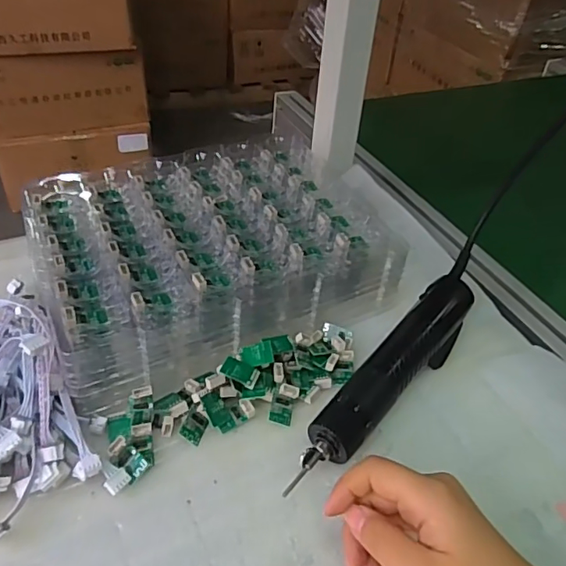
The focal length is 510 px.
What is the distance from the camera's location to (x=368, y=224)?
1.503 ft

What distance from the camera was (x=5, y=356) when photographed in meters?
0.348

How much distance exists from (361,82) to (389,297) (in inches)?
9.80

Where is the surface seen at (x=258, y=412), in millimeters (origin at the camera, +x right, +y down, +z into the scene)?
(-17, 92, 372)

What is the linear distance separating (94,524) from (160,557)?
45mm

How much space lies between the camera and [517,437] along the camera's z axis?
1.230ft

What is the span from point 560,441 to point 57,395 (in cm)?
35.2

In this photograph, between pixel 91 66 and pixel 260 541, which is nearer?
pixel 260 541

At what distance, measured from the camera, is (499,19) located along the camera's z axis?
4.971 ft

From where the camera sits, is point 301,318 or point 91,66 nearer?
point 301,318

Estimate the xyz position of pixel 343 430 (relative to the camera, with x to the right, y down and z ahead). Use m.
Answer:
(0.040, 0.097, 0.346)

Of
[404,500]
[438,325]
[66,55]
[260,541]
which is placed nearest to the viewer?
[404,500]

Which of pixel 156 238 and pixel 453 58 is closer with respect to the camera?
pixel 156 238

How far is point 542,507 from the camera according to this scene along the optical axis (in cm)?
33.9

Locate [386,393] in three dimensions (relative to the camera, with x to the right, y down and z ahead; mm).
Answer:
(72, 76, 361)

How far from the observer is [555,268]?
1.239 meters

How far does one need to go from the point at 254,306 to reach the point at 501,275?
27.1 cm

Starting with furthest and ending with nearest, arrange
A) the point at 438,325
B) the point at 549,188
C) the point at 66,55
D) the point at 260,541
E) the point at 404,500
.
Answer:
the point at 66,55
the point at 549,188
the point at 438,325
the point at 260,541
the point at 404,500

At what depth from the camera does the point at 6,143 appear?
5.896ft

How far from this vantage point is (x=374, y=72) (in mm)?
2148

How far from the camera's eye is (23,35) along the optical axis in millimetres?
1583

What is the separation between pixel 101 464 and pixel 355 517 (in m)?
0.160
